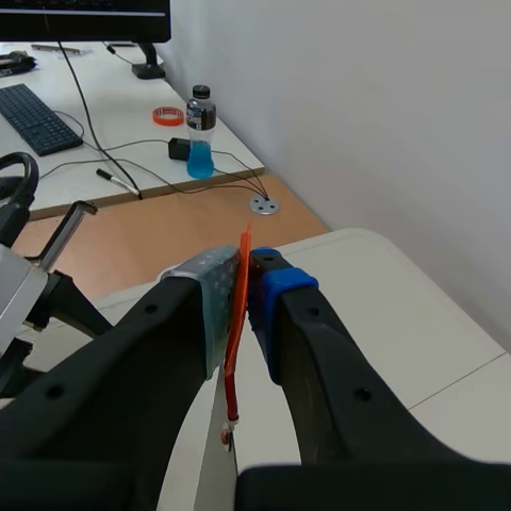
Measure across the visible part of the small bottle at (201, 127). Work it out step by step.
Real span ≈ 22.4 cm
Edge pixels: (201, 85), (201, 178)
Apparent span = 178 − 85 = 93 px
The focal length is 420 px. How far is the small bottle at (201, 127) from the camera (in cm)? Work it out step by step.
Distance = focal length × real span / apparent span = 420 × 22.4 / 93 = 101.2 cm
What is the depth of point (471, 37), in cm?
57.7
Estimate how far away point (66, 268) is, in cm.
78.7
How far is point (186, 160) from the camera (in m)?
1.091
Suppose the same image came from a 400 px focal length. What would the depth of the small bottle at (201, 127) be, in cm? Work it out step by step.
Distance = focal length × real span / apparent span = 400 × 22.4 / 93 = 96.3 cm
